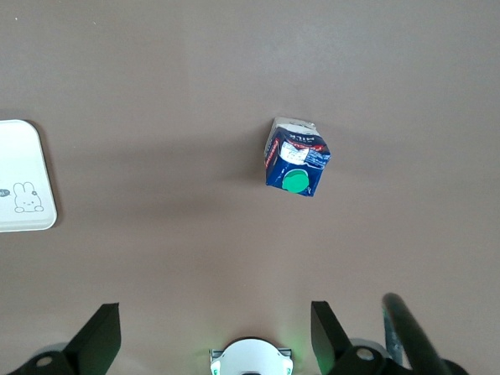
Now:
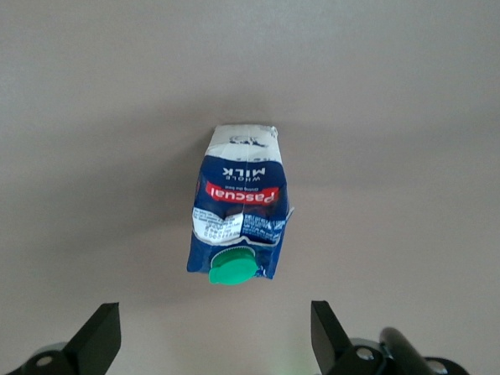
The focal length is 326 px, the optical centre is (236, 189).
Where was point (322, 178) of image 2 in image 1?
[338, 164]
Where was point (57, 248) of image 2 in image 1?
[144, 187]
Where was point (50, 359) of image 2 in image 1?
on the gripper
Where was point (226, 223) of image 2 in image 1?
[299, 152]
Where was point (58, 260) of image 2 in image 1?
[142, 197]
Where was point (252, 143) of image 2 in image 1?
[303, 126]
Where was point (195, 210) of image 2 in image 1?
[284, 143]
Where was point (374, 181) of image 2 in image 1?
[373, 172]
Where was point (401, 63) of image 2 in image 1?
[399, 95]
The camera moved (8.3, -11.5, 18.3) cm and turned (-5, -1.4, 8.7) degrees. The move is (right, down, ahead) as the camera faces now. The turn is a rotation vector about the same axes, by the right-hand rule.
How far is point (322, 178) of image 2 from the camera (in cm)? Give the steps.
Same point in image 1: (338, 164)
Lens distortion: small
Without the rotation = (338, 164) rotated by (5, 1.4, -8.7) degrees = (341, 119)
Shift in y = 119 − 178 = -59 px
Pixels from centre = 119 − 189 = -70 px
Depth = (focal length × move down − pixels from centre × move ahead) / shift = (326 × (-11.5) − (-70) × 18.3) / (-59) = (-3749 − (-1281)) / (-59) = -2468 / (-59) = 41.8 cm
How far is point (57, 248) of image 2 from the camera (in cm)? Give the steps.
Same point in image 1: (144, 187)
Lens distortion: small
Without the rotation = (144, 187) rotated by (5, 1.4, -8.7) degrees = (151, 172)
Shift in x = 151 − 57 = 94 px
Pixels from centre = 151 − 236 = -85 px
Depth = (focal length × move right − pixels from centre × move ahead) / shift = (326 × 8.3 − (-85) × 18.3) / 94 = (2705.8 − (-1555.5)) / 94 = 4261.3 / 94 = 45.3 cm
